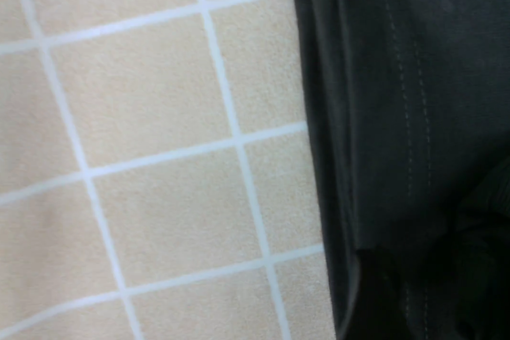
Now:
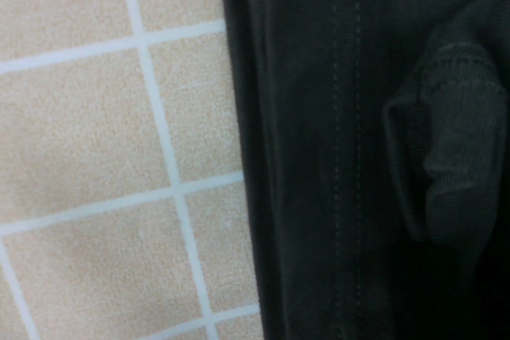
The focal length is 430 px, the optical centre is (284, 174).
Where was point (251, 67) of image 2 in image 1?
[329, 161]
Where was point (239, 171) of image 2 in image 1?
[319, 244]
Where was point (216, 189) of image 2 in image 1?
[299, 258]
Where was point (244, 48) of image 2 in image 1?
[323, 146]
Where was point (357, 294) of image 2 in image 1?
out of view
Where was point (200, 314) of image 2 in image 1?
out of view
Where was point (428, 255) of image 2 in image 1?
on the gripper
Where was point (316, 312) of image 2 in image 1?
out of view
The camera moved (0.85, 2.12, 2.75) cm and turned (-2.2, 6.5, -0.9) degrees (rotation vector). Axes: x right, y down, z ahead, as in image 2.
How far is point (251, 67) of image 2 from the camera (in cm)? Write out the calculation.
Same point in image 1: (329, 161)
Lens distortion: small
With the camera's turn undone = (329, 161) rotated by (2.2, -6.5, 0.9) degrees = (280, 145)
Parallax in y = 145 - 67 = 78 px
Pixels from centre = 145 - 174 = -29 px
Depth = (focal length × move down - pixels from centre × move ahead) / parallax = (430 × 2.12 - (-29) × 2.75) / 78 = (911.6 - (-79.75)) / 78 = 991.35 / 78 = 12.7 cm
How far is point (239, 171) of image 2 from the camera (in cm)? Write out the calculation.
Same point in image 1: (319, 244)
Lens distortion: small
With the camera's turn undone = (319, 244) rotated by (2.2, -6.5, 0.9) degrees = (269, 227)
Parallax in y = 227 - 171 = 56 px
Pixels from centre = 227 - 174 = 53 px
Depth = (focal length × move down - pixels from centre × move ahead) / parallax = (430 × 2.12 - 53 × 2.75) / 56 = (911.6 - 145.75) / 56 = 765.85 / 56 = 13.7 cm
